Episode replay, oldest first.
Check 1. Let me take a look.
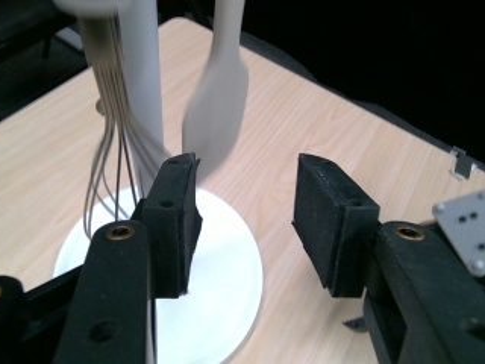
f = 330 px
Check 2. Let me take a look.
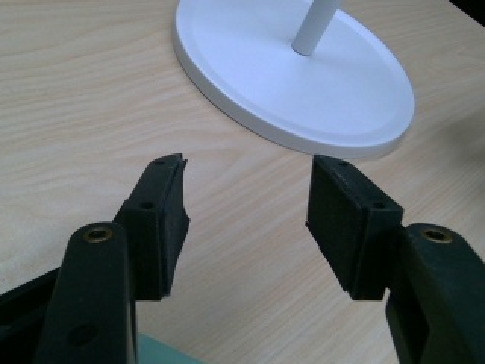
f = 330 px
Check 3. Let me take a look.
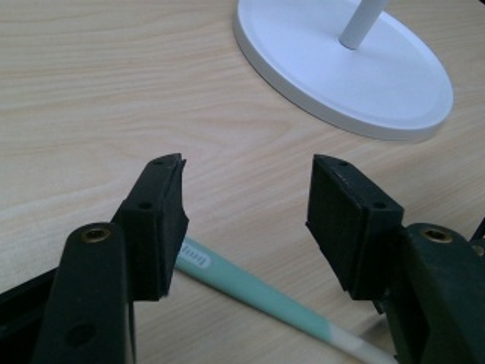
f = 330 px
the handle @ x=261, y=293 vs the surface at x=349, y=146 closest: handle @ x=261, y=293
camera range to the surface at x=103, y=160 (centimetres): 17.0
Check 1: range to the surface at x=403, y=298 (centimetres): 6.3
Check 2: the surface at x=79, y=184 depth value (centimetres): 15.8
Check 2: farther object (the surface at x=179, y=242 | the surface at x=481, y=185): surface at x=481, y=185
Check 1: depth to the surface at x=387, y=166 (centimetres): 48.1
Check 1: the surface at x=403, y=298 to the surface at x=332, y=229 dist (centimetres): 2.4
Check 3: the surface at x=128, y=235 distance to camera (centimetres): 7.7
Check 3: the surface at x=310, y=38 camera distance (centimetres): 28.6
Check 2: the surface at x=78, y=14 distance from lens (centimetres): 22.6
